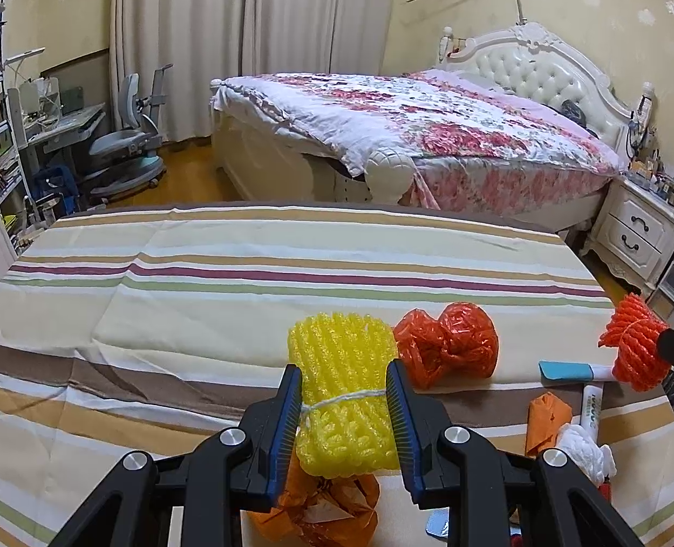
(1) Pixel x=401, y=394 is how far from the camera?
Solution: about 9.4cm
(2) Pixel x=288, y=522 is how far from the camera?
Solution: about 10.7cm
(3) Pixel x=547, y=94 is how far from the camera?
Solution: about 172.6cm
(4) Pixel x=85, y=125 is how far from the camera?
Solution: about 141.3cm
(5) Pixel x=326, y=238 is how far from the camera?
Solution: about 35.2cm
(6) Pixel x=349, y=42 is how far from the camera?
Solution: about 255.3cm
